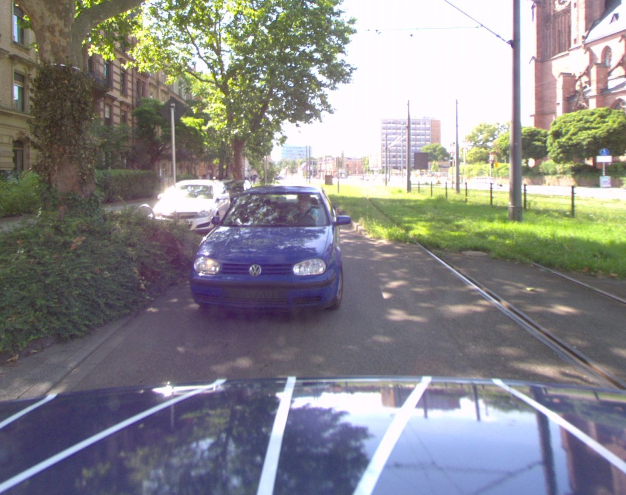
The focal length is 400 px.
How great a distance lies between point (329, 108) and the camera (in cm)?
2372

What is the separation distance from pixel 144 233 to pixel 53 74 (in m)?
2.82

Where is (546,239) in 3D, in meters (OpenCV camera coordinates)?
(5.35, -0.25, 9.62)

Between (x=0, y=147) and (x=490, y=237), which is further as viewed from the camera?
(x=0, y=147)

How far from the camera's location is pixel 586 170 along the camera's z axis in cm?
4229

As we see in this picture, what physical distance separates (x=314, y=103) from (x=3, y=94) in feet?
57.0

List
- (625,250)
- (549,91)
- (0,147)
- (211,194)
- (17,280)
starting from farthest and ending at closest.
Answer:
(549,91) → (0,147) → (211,194) → (625,250) → (17,280)

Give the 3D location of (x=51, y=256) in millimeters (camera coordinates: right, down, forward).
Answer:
(-3169, 98, 4734)

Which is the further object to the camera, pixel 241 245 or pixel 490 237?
pixel 490 237

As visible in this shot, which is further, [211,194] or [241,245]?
[211,194]

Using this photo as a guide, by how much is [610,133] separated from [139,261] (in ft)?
149

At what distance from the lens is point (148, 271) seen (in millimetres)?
5432

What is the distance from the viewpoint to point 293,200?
5775 millimetres

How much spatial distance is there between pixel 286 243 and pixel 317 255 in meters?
0.46

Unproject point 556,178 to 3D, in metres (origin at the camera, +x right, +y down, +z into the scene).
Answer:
(27.80, -8.10, 46.66)

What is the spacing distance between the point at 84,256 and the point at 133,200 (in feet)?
65.2

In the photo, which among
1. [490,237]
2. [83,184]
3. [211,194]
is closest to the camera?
[83,184]

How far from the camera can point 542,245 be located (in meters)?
8.83

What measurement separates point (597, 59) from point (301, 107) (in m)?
56.5

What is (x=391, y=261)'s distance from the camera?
8.01 metres

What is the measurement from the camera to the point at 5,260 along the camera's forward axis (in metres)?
4.77

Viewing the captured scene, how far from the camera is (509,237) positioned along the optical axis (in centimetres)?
951

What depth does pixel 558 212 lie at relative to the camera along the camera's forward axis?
1572 cm
